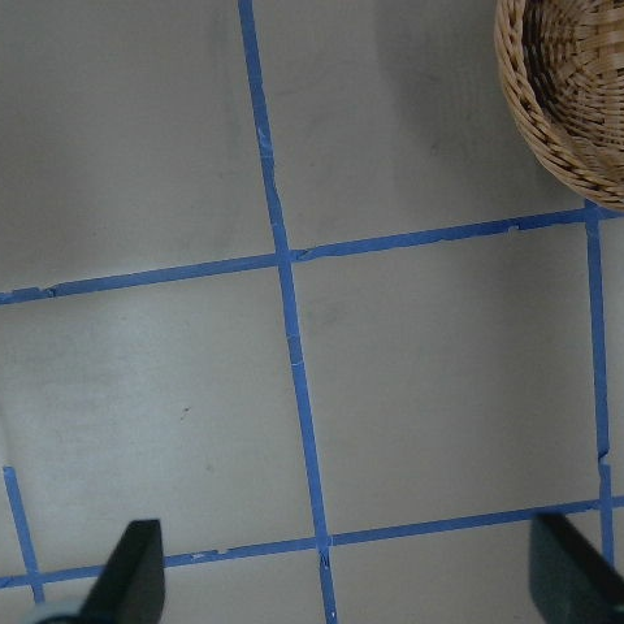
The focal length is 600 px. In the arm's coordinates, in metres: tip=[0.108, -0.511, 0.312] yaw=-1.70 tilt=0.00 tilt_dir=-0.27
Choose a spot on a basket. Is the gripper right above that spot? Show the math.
Basket: pixel (605, 78)
Where the gripper would land: (314, 343)
Offset right in the image ≈ 0.210 m
Offset up in the image ≈ 0.188 m
Image right, in the arm's axes = (cos(yaw), sin(yaw)) = (cos(-1.70), sin(-1.70)) = (-0.129, -0.992)
Image up, in the arm's axes = (-sin(yaw), cos(yaw)) = (0.992, -0.129)
Move = offset right × image right + offset up × image up = 0.210 × (-0.129, -0.992) + 0.188 × (0.992, -0.129) = (0.159, -0.233) m
Target = tip + move = (0.108, -0.511) + (0.159, -0.233) = (0.267, -0.744) m
Distance to move = √(0.159² + (-0.233)²) = 0.282 m
Lined up (within 0.02 m)? 0.282 ≥ 0.02, so no
